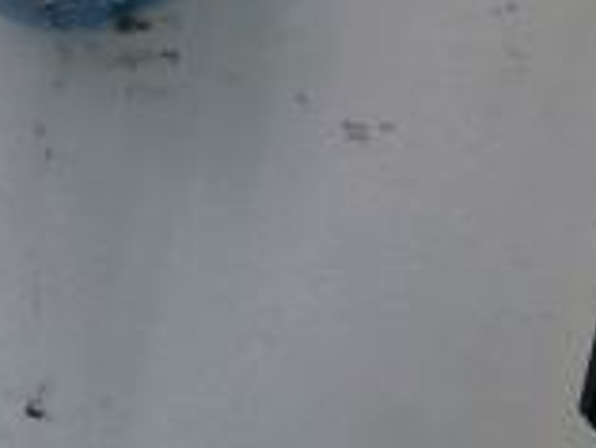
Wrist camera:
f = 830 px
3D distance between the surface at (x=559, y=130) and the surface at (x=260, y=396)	13.1cm
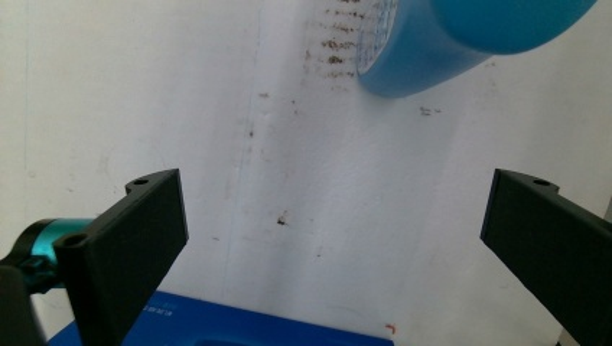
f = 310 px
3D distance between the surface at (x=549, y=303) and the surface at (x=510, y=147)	20.6cm
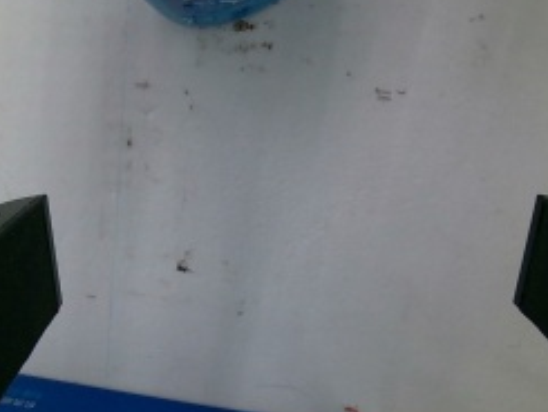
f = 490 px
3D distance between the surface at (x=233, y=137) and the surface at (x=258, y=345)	12.3cm
